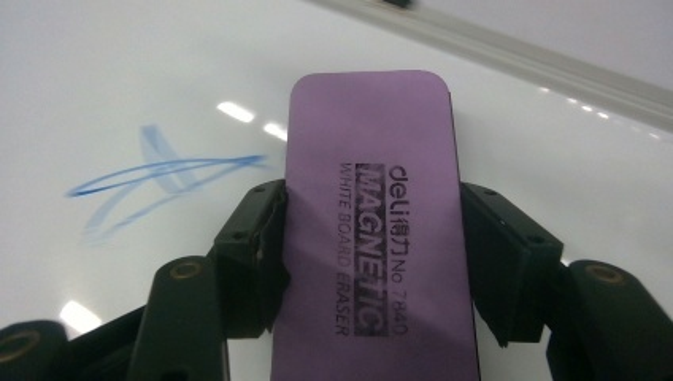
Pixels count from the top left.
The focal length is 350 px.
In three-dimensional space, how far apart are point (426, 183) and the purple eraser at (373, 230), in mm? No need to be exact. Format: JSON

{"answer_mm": 18}

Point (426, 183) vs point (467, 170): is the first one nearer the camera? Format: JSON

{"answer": true}

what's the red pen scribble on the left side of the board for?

The scribble on the left is blue, not red, and nothing visible says what it's for.

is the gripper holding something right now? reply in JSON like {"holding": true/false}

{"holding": true}

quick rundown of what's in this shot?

A black two-finger gripper is holding a purple deli magnetic whiteboard eraser in front of a glossy white board. There are blue marker strokes on the board to the left, and a pale rail or frame edge runs across the upper right. Several bright light reflections show on the board's surface.

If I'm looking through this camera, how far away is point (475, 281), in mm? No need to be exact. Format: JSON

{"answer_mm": 82}

